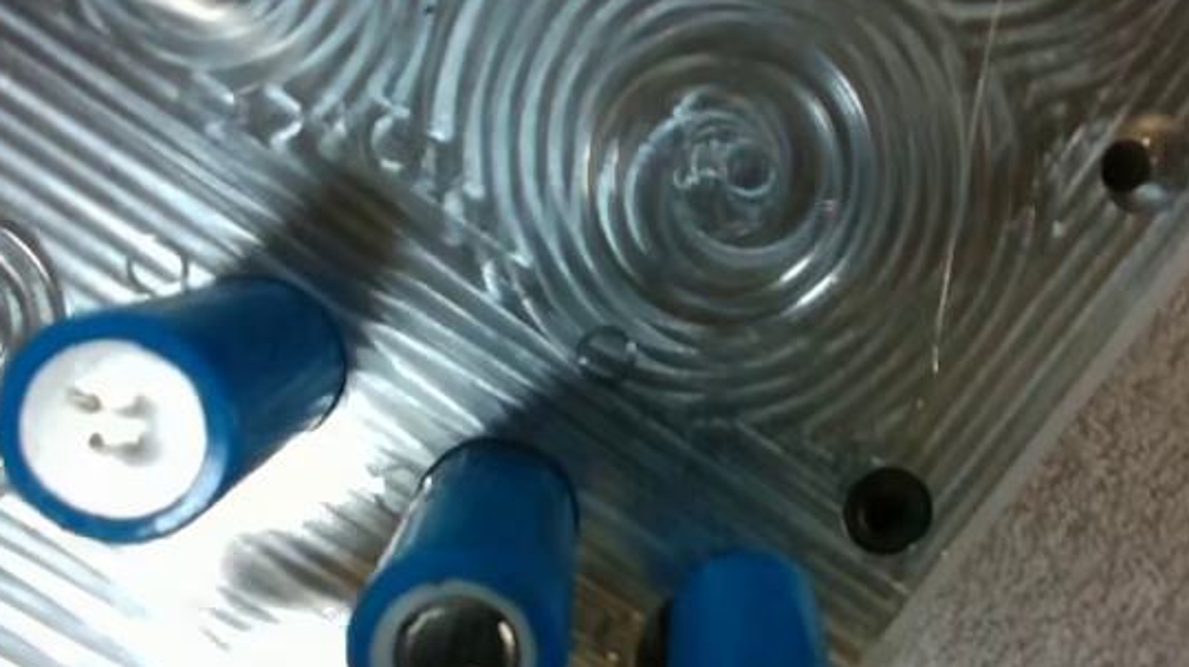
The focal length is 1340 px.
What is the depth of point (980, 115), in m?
0.144
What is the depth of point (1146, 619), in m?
0.221
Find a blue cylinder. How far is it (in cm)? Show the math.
Pixel: (461, 621)
Edges: (368, 585), (572, 604)
Size in the image = √((572 − 368)² + (604 − 585)²) = 205 px
Physical size ≈ 1.8 cm
Distance from the camera = focal length × physical size ÷ size in the image = 1340 × 1.8 ÷ 205 = 11.8 cm
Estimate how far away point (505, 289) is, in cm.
14.5
